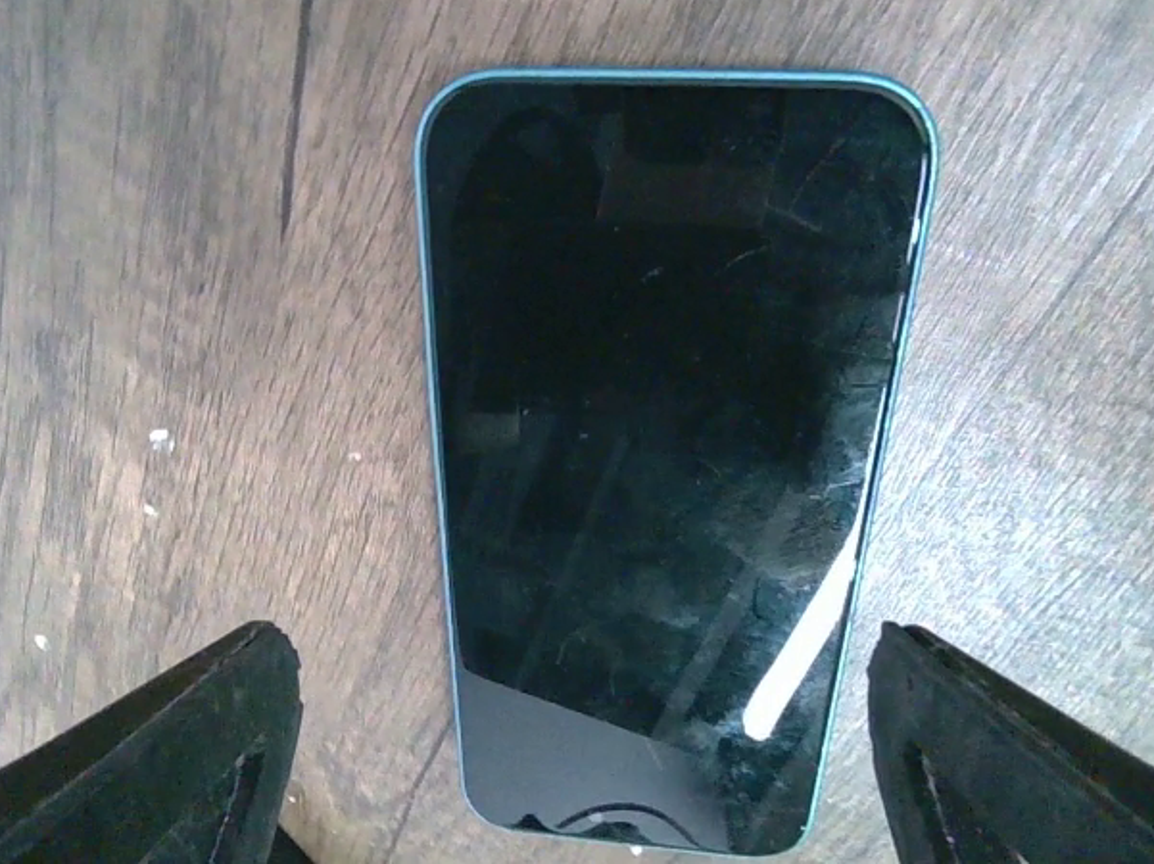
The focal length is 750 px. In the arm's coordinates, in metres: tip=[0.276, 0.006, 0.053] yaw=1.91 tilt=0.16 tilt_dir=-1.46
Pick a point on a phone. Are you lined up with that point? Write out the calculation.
Phone: at (673, 258)
Spot straight below the gripper: (616, 521)
Error right in the image ≈ 0.006 m
Error up in the image ≈ 0.045 m
Image right, in the arm's axes = (cos(yaw), sin(yaw)) = (cos(1.91), sin(1.91)) = (-0.333, 0.943)
Image up, in the arm's axes = (-sin(yaw), cos(yaw)) = (-0.943, -0.333)
Move = error right × image right + error up × image up = 0.006 × (-0.333, 0.943) + 0.045 × (-0.943, -0.333) = (-0.044, -0.009) m
Goal = tip + move = (0.276, 0.006) + (-0.044, -0.009) = (0.232, -0.003) m
Distance to move = √((-0.044)² + (-0.009)²) = 0.045 m
Lined up (within 0.02 m)? 0.045 ≥ 0.02, so no
